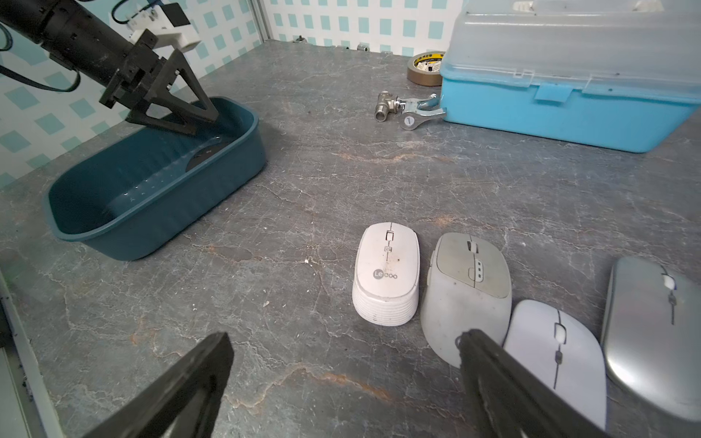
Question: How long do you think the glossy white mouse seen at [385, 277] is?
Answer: 95mm.

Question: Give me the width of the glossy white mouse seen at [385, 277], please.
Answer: 56mm.

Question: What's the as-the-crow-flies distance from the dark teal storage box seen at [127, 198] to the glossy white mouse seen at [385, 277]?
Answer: 397mm.

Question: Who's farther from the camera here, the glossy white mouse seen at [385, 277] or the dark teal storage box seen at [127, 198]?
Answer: The dark teal storage box.

